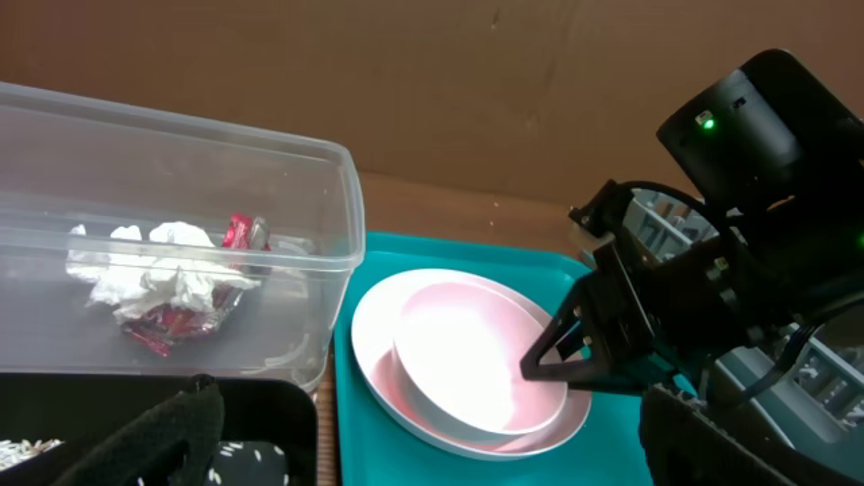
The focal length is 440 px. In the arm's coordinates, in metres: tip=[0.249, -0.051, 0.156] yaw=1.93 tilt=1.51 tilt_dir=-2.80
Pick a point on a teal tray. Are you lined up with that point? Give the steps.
Teal tray: at (388, 458)
Where the gripper would land, going straight down: below the image
Offset right in the image ≈ 0.021 m
Offset up in the image ≈ 0.097 m
Image right, in the arm's axes = (cos(yaw), sin(yaw)) = (cos(1.93), sin(1.93)) = (-0.352, 0.936)
Image up, in the arm's axes = (-sin(yaw), cos(yaw)) = (-0.936, -0.352)
Move = offset right × image right + offset up × image up = 0.021 × (-0.352, 0.936) + 0.097 × (-0.936, -0.352) = (-0.098, -0.014) m
New position = tip + move = (0.249, -0.051) + (-0.098, -0.014) = (0.151, -0.065) m
Length of the move = √((-0.098)² + (-0.014)²) = 0.099 m
Lined up (within 0.02 m)? 0.099 ≥ 0.02, so no
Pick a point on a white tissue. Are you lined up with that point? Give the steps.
White tissue: at (142, 282)
Where the gripper would land, going straight down: below the image
Offset right in the image ≈ -0.126 m
Offset up in the image ≈ 0.115 m
Image right, in the arm's axes = (cos(yaw), sin(yaw)) = (cos(1.93), sin(1.93)) = (-0.352, 0.936)
Image up, in the arm's axes = (-sin(yaw), cos(yaw)) = (-0.936, -0.352)
Move = offset right × image right + offset up × image up = -0.126 × (-0.352, 0.936) + 0.115 × (-0.936, -0.352) = (-0.063, -0.158) m
New position = tip + move = (0.249, -0.051) + (-0.063, -0.158) = (0.186, -0.209) m
Length of the move = √((-0.063)² + (-0.158)²) = 0.170 m
Lined up (within 0.02 m)? 0.170 ≥ 0.02, so no
